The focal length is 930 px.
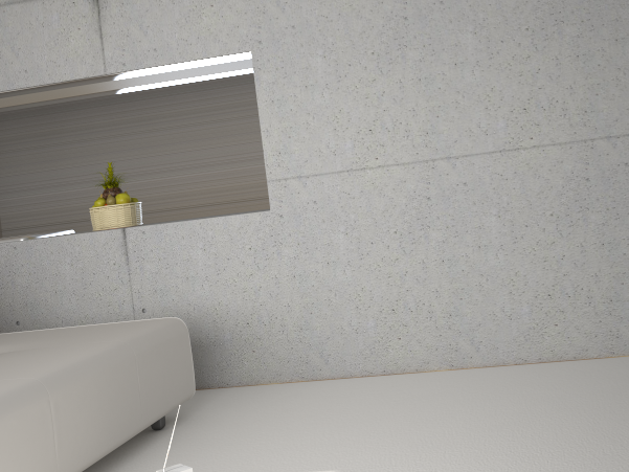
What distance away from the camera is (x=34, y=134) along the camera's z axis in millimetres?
10295

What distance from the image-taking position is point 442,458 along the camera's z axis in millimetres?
3659

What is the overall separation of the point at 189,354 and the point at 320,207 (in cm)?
114

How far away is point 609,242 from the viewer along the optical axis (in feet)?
16.5

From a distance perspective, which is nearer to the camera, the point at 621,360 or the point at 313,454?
the point at 313,454

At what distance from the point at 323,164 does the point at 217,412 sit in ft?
4.96

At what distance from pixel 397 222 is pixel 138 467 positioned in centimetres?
203

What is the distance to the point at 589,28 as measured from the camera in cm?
497

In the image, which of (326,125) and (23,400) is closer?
(23,400)

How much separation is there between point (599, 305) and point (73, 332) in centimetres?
281

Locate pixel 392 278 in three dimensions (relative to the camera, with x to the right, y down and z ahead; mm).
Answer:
(449, 242, 5328)

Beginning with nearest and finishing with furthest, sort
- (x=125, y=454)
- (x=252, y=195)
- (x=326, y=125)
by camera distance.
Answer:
1. (x=125, y=454)
2. (x=326, y=125)
3. (x=252, y=195)

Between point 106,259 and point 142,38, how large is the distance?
4.50 ft

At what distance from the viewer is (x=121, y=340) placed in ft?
14.3

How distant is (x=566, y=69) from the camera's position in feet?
16.5

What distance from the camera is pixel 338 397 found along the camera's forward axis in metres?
4.96

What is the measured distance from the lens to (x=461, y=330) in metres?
5.26

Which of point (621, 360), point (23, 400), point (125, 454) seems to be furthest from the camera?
point (621, 360)

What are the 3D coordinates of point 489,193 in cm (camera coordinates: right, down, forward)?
(98, -24, 516)

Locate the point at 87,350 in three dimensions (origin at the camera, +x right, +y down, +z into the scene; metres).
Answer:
(-1.00, 0.50, 4.14)

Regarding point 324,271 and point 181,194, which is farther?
point 181,194

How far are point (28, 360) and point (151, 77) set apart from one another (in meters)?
2.50

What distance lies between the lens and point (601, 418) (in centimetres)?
394
